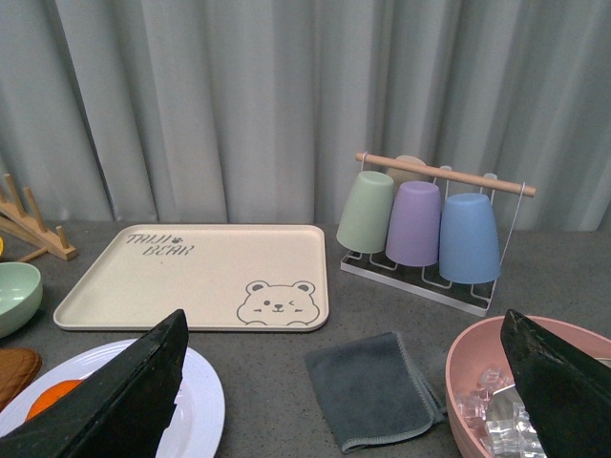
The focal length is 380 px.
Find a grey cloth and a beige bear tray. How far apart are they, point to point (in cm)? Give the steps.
Grey cloth: pixel (377, 386), depth: about 42.4 cm
Beige bear tray: pixel (196, 278), depth: about 61.5 cm
Offset in the image plane: about 27.6 cm
Depth offset = 61.5 - 42.4 = 19.1 cm
Total distance = sqrt(offset in the image plane^2 + depth offset^2) = sqrt(27.6^2 + 19.1^2) = 33.6 cm
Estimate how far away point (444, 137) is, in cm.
72.9
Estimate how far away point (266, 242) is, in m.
0.708
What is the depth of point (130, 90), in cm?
66.1
